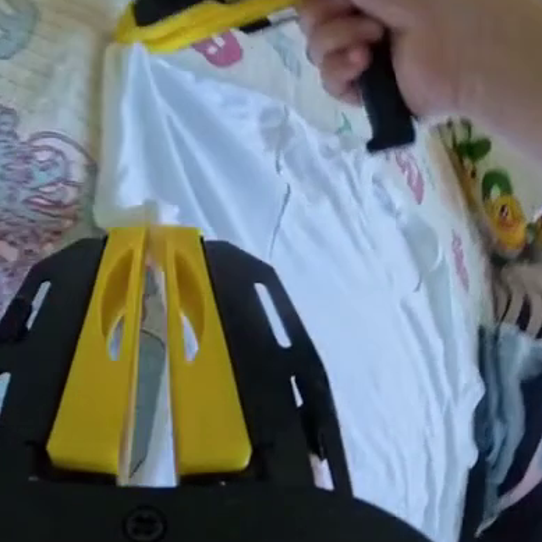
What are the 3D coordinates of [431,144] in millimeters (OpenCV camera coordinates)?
(323, -232, 728)

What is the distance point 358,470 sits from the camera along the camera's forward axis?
0.933ft

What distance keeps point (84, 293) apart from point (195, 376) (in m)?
0.04

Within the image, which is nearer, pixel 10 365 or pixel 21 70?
pixel 10 365

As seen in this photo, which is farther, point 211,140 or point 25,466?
point 211,140

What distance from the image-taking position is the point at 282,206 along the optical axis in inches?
10.67

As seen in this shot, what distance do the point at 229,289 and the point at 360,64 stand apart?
130 mm

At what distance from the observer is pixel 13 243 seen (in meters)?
0.13

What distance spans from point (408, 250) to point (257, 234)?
0.853ft

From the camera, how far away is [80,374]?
7.0 cm

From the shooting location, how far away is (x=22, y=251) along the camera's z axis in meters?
0.13

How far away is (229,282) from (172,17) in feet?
0.52

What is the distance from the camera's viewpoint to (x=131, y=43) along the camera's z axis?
185 millimetres

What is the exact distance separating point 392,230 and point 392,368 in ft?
0.47

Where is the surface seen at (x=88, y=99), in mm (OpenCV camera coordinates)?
(-88, -86, 168)

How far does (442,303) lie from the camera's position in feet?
1.63

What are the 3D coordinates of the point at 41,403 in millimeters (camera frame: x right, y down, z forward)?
(-41, 26, 63)

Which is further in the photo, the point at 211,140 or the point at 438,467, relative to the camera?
the point at 438,467

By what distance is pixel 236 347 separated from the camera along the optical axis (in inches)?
3.34

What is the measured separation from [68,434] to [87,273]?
4.4 centimetres

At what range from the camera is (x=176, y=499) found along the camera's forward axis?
53 mm

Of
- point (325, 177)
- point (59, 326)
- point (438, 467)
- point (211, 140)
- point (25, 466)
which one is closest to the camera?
point (25, 466)

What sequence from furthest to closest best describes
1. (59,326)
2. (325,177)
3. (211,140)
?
(325,177) > (211,140) > (59,326)
